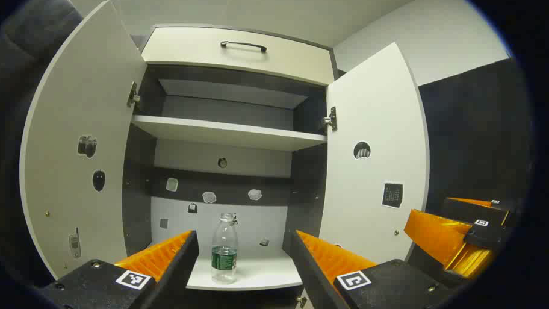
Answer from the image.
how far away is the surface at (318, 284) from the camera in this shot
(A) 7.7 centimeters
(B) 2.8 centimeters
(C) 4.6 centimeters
A
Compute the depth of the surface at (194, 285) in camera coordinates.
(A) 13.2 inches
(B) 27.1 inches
A
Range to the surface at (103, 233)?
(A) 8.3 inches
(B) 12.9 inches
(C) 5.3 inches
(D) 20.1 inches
A
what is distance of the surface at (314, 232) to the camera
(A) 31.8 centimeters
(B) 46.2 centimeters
B
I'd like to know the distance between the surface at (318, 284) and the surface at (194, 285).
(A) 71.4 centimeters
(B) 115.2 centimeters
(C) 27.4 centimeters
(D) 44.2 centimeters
D
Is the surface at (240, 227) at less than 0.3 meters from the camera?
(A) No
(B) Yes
A
